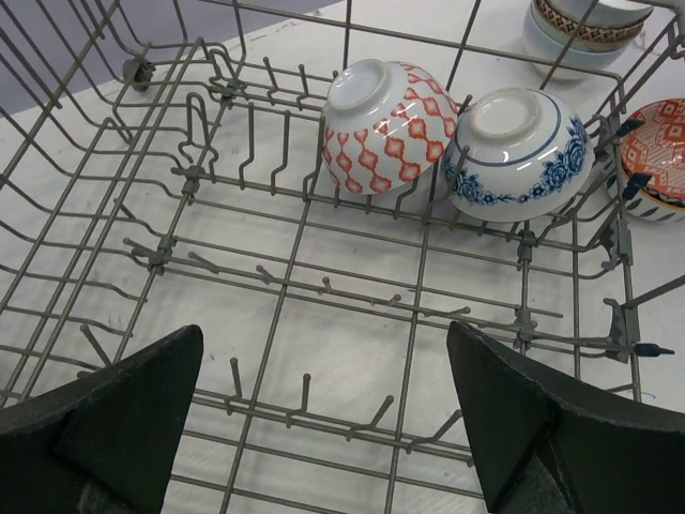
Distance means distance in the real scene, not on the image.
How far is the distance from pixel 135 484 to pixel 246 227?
0.304 metres

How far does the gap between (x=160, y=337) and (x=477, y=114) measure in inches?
12.15

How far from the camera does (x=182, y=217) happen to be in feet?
1.278

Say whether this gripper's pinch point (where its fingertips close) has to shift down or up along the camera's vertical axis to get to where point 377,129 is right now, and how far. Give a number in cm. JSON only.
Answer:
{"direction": "up", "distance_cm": 11.5}

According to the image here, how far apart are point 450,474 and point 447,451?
0.021 meters

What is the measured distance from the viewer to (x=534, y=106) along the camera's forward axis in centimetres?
28.9

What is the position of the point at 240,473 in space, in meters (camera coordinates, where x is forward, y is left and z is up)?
(0.301, 0.079, -0.155)

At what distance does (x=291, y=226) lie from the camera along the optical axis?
0.388m

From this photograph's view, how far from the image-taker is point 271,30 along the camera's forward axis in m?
0.510

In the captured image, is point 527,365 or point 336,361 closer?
point 527,365

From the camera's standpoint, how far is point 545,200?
0.981 ft

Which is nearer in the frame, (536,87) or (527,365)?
(527,365)

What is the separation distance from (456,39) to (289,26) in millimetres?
209

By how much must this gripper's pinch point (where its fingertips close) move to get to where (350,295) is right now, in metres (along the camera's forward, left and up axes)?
(0.196, -0.009, -0.004)

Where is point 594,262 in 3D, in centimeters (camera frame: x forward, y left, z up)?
(38.6, -22.9, -0.2)

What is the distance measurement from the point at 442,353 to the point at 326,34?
40.3 centimetres

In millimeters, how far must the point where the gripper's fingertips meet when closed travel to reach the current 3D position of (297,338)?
207

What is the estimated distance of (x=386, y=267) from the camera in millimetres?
377

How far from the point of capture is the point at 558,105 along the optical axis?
0.297 m

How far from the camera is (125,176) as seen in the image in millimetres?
396

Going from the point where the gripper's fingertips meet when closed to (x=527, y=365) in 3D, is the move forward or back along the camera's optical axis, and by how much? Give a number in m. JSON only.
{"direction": "back", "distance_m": 0.048}

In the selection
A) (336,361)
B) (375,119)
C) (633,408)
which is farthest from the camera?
(336,361)

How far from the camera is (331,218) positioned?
1.278 ft

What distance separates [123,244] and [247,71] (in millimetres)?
241

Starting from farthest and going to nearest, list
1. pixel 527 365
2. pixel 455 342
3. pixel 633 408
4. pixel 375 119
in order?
pixel 375 119, pixel 455 342, pixel 527 365, pixel 633 408

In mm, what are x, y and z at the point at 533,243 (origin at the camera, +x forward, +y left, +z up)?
(355, -157, 14)

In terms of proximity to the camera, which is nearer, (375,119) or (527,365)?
(527,365)
